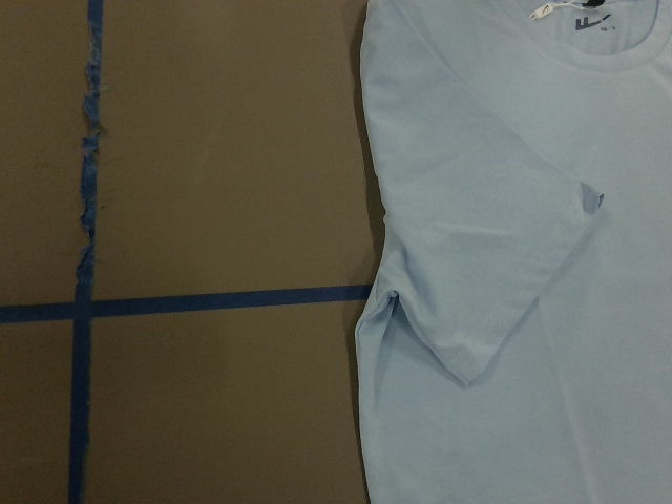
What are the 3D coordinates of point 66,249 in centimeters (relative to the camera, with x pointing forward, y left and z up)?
(29.2, 16.2, 0.3)

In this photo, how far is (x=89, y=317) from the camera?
0.28 meters

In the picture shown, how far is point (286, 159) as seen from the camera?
0.34 metres

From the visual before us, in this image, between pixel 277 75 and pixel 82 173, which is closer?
pixel 82 173

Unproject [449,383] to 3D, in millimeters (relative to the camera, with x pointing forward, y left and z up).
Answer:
(308, -71, -81)

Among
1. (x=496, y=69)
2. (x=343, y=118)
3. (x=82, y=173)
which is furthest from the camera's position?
(x=496, y=69)

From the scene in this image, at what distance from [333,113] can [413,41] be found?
0.314 feet

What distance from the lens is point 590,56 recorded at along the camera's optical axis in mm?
413

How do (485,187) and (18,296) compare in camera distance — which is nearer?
(18,296)

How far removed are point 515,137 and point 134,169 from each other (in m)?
0.28

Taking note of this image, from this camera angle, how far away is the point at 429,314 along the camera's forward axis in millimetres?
309

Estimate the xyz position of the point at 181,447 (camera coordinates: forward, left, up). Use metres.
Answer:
(0.273, 0.087, -0.108)

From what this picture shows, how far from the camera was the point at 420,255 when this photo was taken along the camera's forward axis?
1.063ft

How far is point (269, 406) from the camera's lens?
28.7cm

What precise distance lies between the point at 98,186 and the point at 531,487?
0.33 m

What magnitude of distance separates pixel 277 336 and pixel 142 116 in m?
0.17

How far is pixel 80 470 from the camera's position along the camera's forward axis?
0.855ft

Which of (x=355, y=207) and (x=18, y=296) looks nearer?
(x=18, y=296)

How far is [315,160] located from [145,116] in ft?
0.38

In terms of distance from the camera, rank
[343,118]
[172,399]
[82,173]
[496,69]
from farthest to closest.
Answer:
[496,69]
[343,118]
[82,173]
[172,399]

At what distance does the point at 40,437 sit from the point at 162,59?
0.822 ft

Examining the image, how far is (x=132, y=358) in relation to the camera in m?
0.28

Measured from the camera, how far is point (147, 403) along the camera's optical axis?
276 mm
